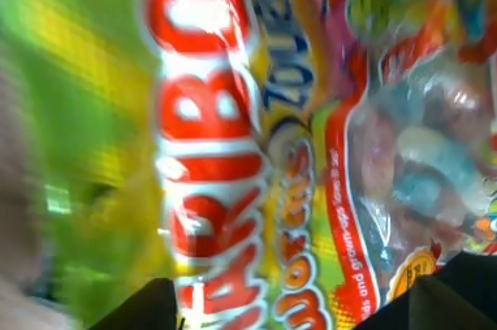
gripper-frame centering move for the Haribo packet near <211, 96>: left by 2 centimeters; up by 4 centimeters
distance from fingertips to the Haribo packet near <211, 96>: 5 centimeters
